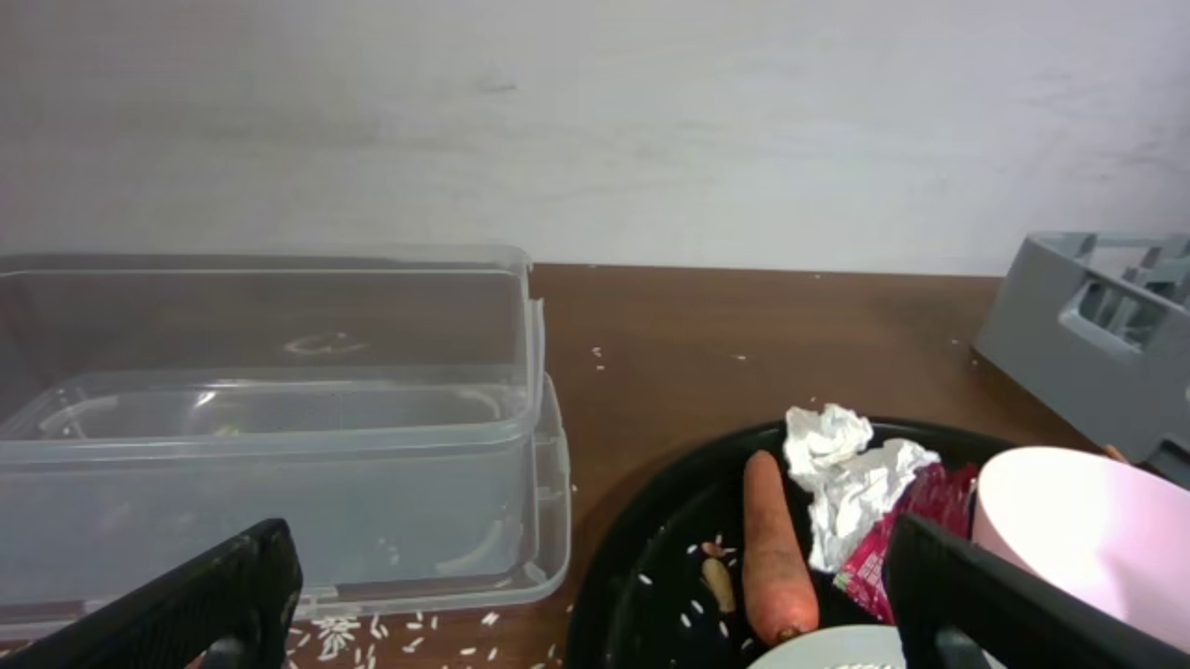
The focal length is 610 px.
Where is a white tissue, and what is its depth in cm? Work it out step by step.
Position in the image: (858, 484)
Edge pixels: (789, 433), (881, 517)
Size in the image = sqrt((881 - 789)^2 + (517 - 433)^2) = 125 px
Physical size ≈ 6.9 cm
Depth = focal length * physical size / size in the image = 610 * 6.9 / 125 = 33.7 cm
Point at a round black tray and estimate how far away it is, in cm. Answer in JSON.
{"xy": [629, 632], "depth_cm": 26.7}
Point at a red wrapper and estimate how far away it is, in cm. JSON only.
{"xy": [936, 498], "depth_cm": 33.0}
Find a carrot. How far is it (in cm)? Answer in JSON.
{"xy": [778, 588], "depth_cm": 26.2}
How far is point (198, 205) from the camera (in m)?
0.589
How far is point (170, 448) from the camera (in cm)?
21.0
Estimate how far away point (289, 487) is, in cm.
22.9
